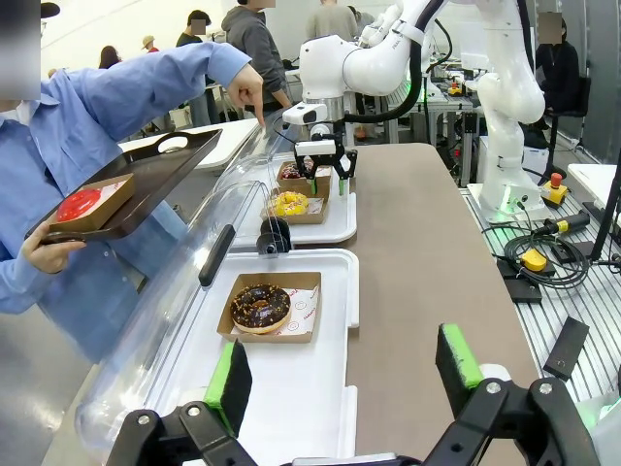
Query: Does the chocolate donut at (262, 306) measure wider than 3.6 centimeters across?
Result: Yes
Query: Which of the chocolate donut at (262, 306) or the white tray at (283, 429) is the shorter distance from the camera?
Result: The white tray
